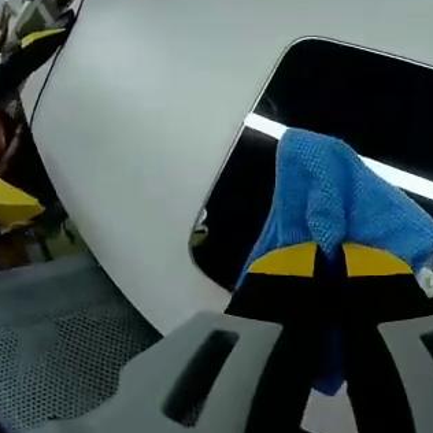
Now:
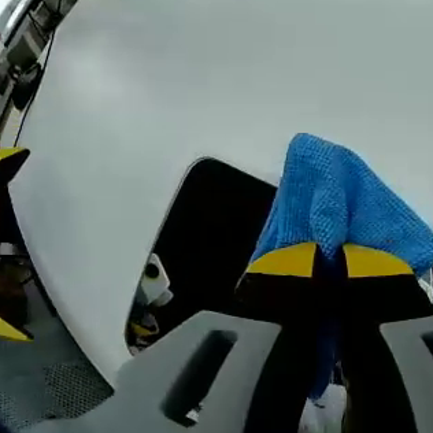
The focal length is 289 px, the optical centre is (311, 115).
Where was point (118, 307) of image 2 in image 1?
[184, 212]
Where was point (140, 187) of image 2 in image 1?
[223, 77]
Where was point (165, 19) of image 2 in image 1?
out of view
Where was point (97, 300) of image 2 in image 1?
[154, 212]
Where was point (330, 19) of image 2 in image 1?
out of view
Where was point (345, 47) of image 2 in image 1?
out of view
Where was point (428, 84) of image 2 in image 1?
out of view
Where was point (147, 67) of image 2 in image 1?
out of view
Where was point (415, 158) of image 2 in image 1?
out of view
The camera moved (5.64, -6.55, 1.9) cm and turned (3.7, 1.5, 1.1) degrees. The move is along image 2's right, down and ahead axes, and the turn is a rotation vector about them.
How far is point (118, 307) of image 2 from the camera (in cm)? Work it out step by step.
In image 1: (184, 212)
Lens distortion: too large to triangulate
Depth ≈ 13.9 cm
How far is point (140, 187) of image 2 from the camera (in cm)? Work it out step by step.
In image 1: (223, 77)
Lens distortion: too large to triangulate
Depth ≈ 17.9 cm
